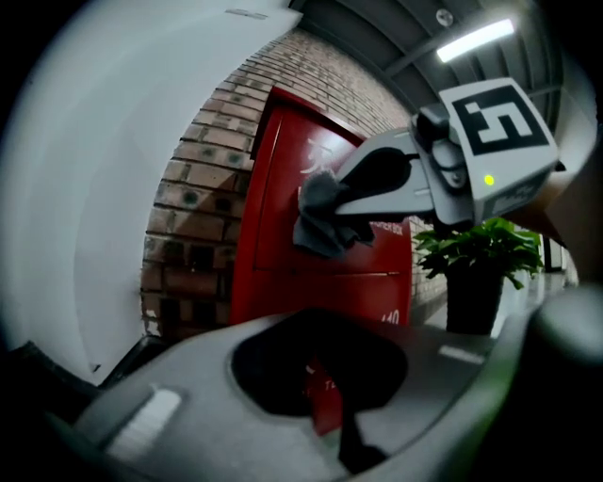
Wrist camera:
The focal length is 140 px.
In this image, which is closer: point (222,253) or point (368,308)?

Point (368,308).

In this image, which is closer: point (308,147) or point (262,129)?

Point (308,147).

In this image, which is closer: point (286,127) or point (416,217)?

Point (286,127).

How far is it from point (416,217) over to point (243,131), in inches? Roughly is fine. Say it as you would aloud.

Thirty-nine inches.

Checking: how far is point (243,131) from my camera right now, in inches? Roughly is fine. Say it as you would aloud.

Thirteen inches.

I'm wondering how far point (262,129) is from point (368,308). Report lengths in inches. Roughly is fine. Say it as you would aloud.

Thirteen inches.

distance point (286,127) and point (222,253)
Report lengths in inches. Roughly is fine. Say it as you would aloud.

Ten inches.

